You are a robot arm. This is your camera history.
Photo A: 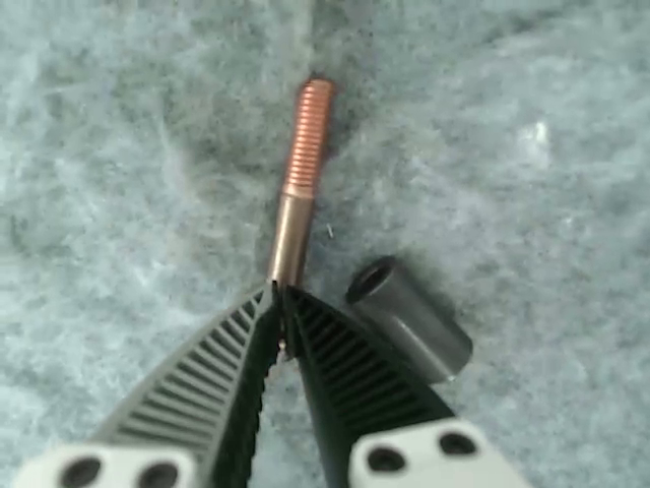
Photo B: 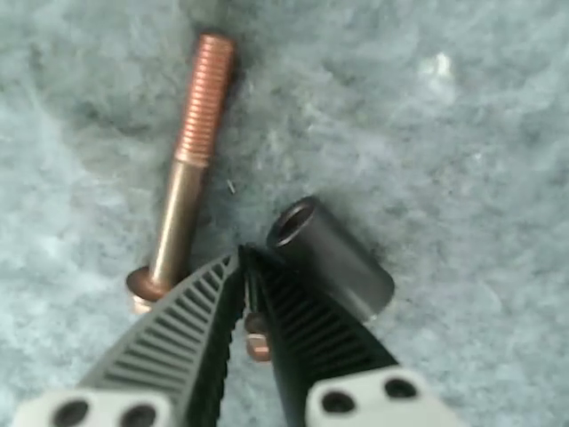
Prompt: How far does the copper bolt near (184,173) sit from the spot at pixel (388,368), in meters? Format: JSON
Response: {"result_m": 0.065}

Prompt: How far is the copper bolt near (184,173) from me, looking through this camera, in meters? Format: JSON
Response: {"result_m": 0.101}

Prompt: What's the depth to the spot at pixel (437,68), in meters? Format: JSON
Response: {"result_m": 0.097}

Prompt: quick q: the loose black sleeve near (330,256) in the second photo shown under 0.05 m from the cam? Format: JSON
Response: {"result": false}

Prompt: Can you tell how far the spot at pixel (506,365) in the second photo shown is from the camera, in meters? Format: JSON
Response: {"result_m": 0.136}

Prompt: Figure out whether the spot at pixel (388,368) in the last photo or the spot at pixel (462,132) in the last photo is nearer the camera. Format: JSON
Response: {"result": "spot at pixel (388,368) in the last photo"}

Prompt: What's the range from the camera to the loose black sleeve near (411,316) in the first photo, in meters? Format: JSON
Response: {"result_m": 0.121}

